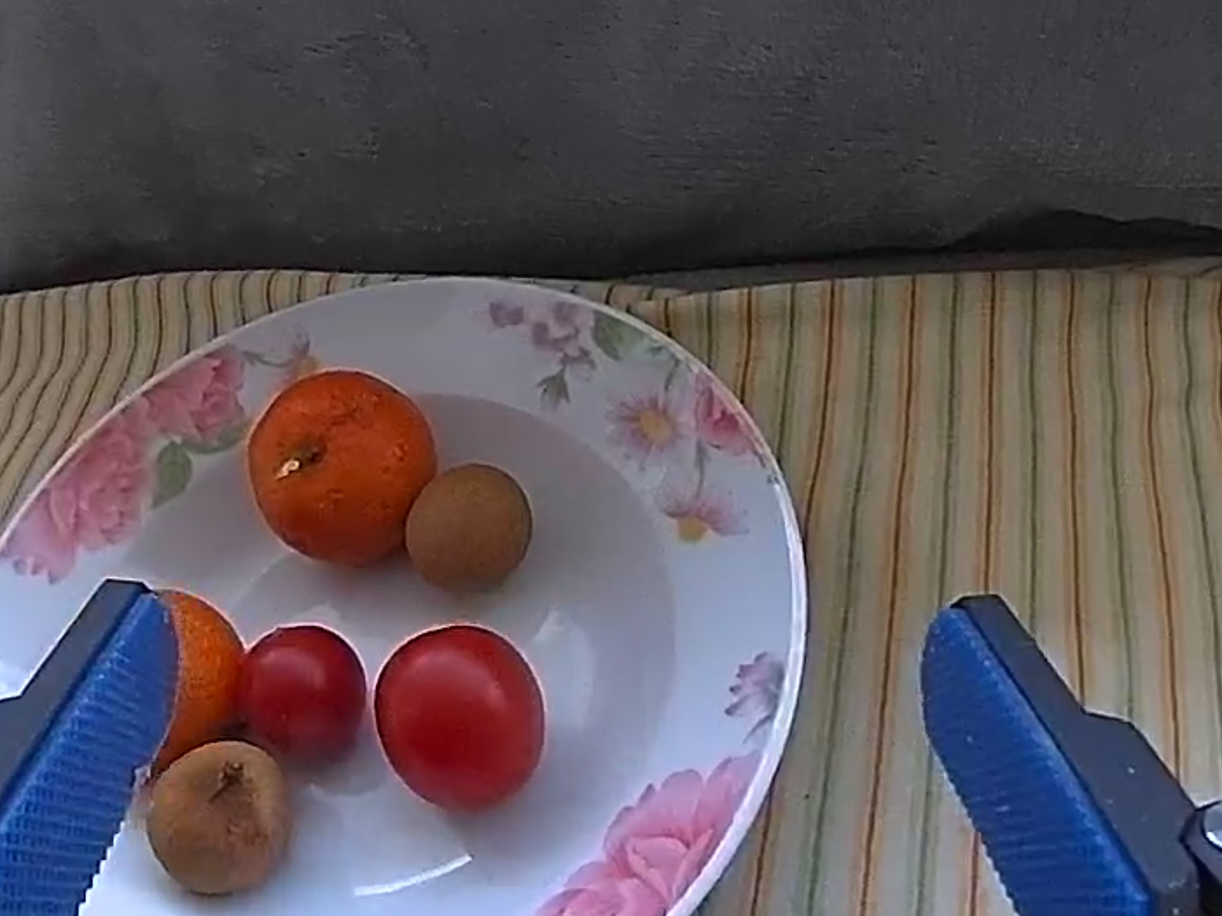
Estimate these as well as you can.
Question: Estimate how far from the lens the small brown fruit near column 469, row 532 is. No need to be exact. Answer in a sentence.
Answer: From the lens, the small brown fruit near column 469, row 532 is about 21 cm away.

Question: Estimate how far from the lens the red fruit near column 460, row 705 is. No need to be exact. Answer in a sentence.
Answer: From the lens, the red fruit near column 460, row 705 is about 17 cm away.

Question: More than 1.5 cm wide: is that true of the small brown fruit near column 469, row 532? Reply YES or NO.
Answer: YES

